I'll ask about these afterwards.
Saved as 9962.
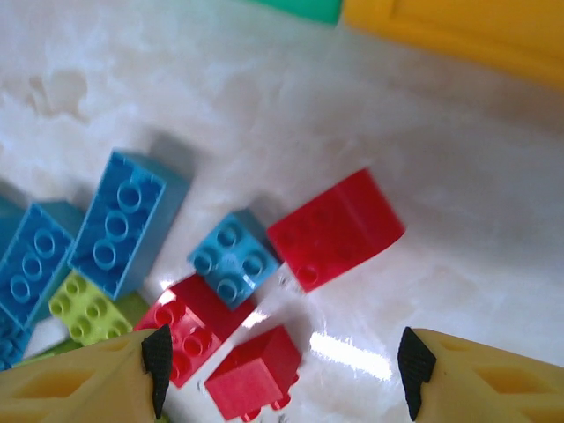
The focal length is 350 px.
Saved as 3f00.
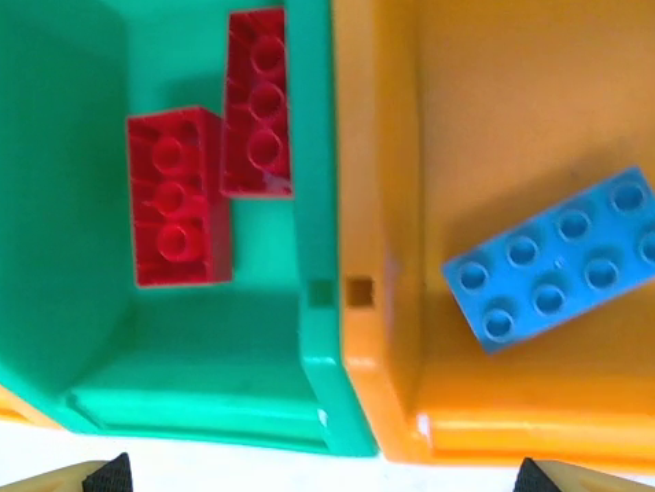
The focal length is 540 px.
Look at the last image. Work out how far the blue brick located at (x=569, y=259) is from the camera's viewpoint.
approx. 0.161m

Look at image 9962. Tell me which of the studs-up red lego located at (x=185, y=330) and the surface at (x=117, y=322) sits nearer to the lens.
the studs-up red lego located at (x=185, y=330)

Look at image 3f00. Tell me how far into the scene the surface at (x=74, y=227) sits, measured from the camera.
approx. 0.196m

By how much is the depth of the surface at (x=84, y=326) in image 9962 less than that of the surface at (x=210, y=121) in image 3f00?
0.027m

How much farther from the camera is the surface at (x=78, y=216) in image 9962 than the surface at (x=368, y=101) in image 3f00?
0.061m

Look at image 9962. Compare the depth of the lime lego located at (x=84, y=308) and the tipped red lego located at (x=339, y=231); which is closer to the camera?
the tipped red lego

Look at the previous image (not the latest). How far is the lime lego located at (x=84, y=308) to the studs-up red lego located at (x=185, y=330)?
approx. 0.069m

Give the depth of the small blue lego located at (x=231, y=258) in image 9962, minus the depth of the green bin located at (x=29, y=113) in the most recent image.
-0.030m

